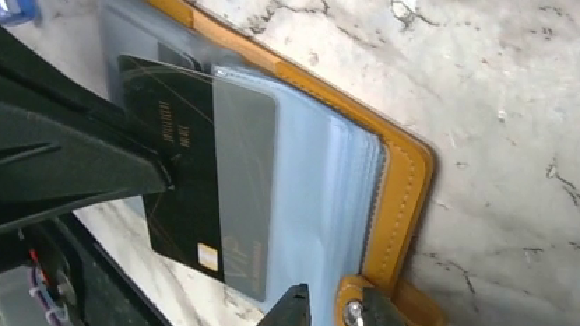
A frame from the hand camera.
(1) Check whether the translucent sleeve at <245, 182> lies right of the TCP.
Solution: no
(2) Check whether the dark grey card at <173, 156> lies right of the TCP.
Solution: no
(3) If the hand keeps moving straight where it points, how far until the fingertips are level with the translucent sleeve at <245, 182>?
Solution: 5 cm from the fingertips.
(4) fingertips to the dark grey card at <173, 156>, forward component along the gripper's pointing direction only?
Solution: 6 cm ahead.
